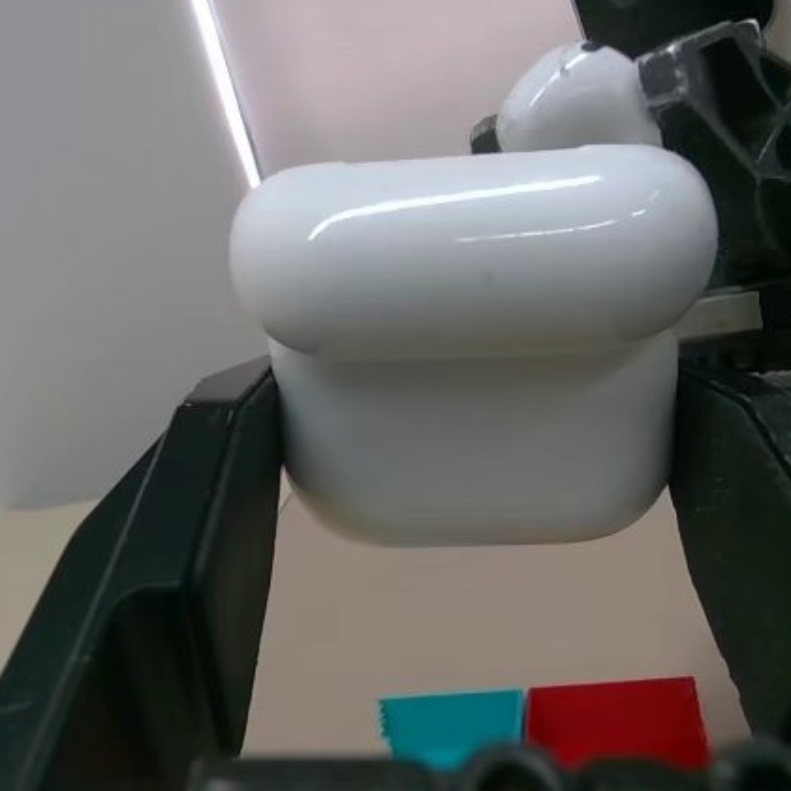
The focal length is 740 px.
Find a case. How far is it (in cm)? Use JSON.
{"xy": [480, 346], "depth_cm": 7.8}
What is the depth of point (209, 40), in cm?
106.8
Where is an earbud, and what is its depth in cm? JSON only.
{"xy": [579, 94], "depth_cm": 10.5}
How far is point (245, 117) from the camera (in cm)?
112.3
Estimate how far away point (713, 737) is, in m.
0.312
